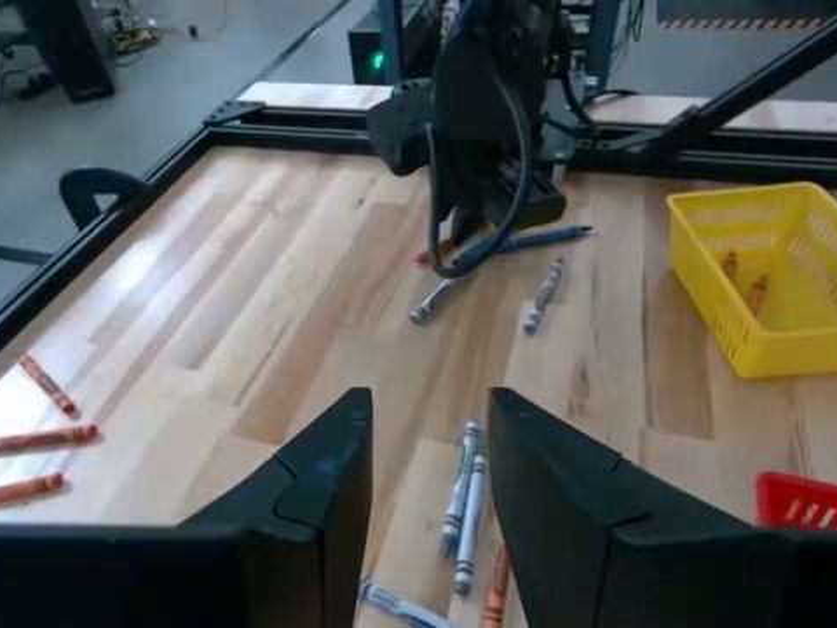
If the photo were flipped upside down, which of the grey crayon located at <532, 316> or the grey-silver crayon located at <471, 435> would end up nearer the bottom edge?
A. the grey crayon B. the grey-silver crayon
Answer:
A.
To push the grey-silver crayon located at <471, 435> away from the gripper, which side of it should your hand go on, left or right, as seen from the camera?
A. right B. left
Answer:
B.
